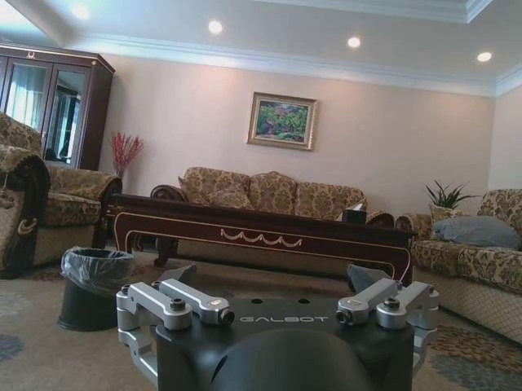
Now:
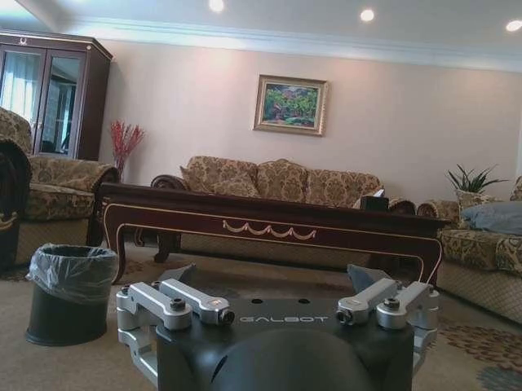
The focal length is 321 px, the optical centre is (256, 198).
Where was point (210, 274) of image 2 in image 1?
[206, 277]
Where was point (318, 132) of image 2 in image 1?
[307, 147]
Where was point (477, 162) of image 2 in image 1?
[452, 178]
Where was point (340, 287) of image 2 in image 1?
[324, 291]
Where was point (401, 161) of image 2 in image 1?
[384, 176]
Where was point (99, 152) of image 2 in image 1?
[99, 161]
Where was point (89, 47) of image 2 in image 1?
[94, 63]
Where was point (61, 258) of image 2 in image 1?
[91, 259]
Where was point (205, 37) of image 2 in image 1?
[204, 55]
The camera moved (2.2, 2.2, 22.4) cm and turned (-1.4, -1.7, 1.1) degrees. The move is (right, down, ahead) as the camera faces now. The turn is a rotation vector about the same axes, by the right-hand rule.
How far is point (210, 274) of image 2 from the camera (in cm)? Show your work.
Match in image 1: (206, 277)
Lens distortion: small
Corrected for the turn = (206, 277) rotated by (1.4, 1.7, -1.1) degrees = (217, 269)
Parallax in x = 217 - 210 = 7 px, too small to triangulate
Depth ≈ 211.7 cm
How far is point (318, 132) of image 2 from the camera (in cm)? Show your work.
Match in image 1: (307, 147)
Lens distortion: small
Corrected for the turn = (307, 147) rotated by (1.4, 1.7, -1.1) degrees = (316, 138)
Parallax in y = 138 - 132 = 6 px, too small to triangulate
Depth ≈ 365.9 cm
